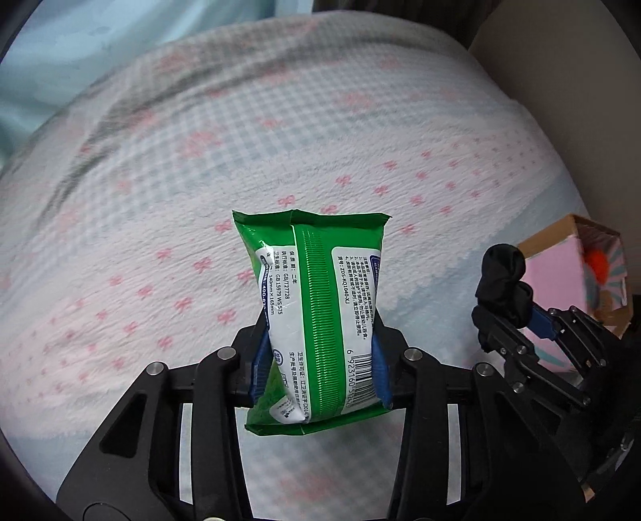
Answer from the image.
[request] does the point at 269,153 sit closer to the lens than the point at 242,274 does
Yes or no?
[reply] no
[request] What is the depth value of the point at 304,216? [mm] Just the number.
[reply] 109
[request] Depth of the point at 146,351 from the viewer? [mm] Just the number.
[reply] 155
[request] Please report the distance between the lens and the point at 426,147. [mm] Just the number.
[reply] 268
[request] Report the point-to-point distance between the point at 269,153 and the point at 365,391. [mm] Just the number.
[reply] 222
[request] Is the point at 365,391 farther from the camera than the point at 225,379, or is it the other way around?
[reply] point at 365,391
[request] How much is the distance from the point at 304,216 to the point at 242,274? [mm] Just the number.
[reply] 105
